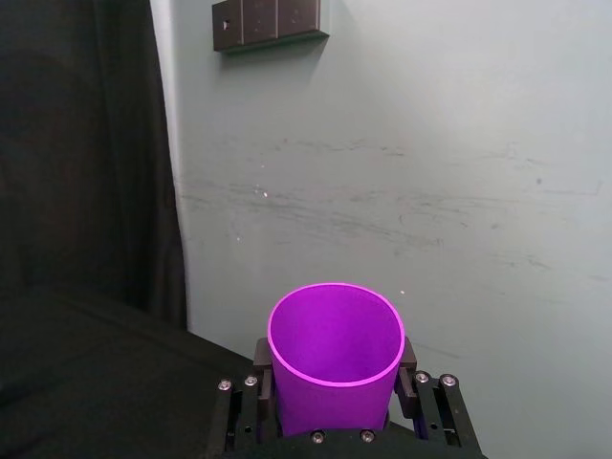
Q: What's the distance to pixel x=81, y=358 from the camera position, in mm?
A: about 512 mm
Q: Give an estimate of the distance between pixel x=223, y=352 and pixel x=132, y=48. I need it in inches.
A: about 27.4 in
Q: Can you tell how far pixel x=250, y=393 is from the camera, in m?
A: about 0.135 m
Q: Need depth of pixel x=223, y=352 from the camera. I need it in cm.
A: about 53.6 cm
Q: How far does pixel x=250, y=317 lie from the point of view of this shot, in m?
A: about 0.926 m
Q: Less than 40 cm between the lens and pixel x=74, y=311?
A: no
